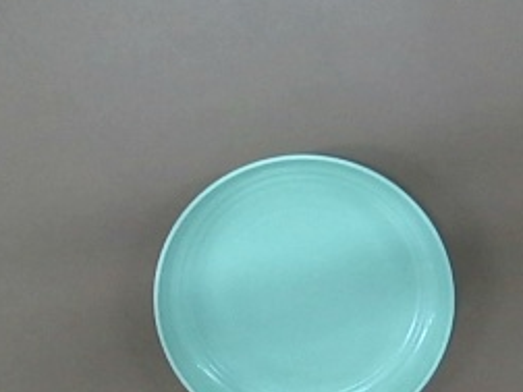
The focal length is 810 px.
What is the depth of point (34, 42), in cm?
53.4
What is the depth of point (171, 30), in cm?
53.0
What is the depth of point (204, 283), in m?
0.549
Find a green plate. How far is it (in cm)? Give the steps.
Location: (306, 293)
Endpoints: (154, 298), (453, 298)
Span in the image = 453 - 154 = 299 px
Physical span ≈ 19.8 cm
Distance = focal length × physical span / span in the image = 810 × 19.8 / 299 = 53.6 cm
